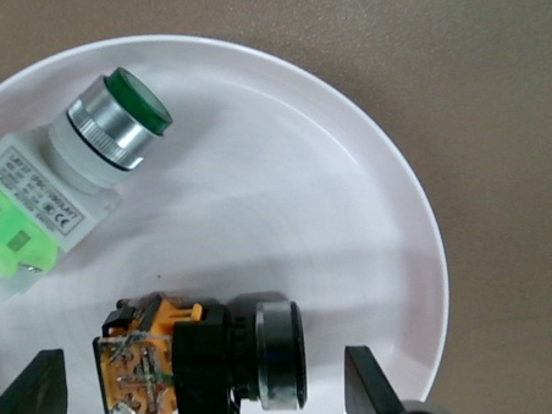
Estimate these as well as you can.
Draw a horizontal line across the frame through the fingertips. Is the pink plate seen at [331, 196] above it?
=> Yes.
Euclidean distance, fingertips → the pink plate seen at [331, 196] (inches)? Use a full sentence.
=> The distance separating the pink plate seen at [331, 196] from the fingertips is 2.8 inches.
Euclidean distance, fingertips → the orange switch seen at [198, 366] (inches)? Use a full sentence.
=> The distance separating the orange switch seen at [198, 366] from the fingertips is 0.5 inches.
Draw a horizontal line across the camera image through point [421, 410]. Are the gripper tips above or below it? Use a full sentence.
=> The gripper tips appear above point [421, 410] in the camera image.
